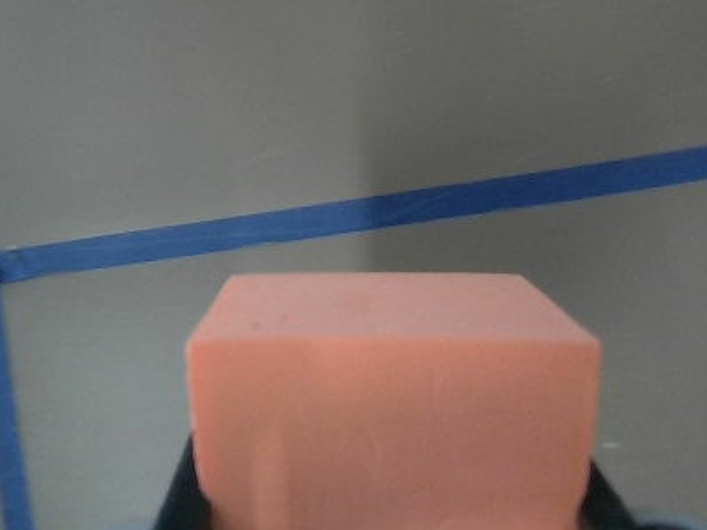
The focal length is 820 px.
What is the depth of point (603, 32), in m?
0.247
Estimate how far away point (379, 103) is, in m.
0.252
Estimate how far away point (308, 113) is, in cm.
25.3
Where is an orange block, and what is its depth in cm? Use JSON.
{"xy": [393, 421], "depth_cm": 12.5}
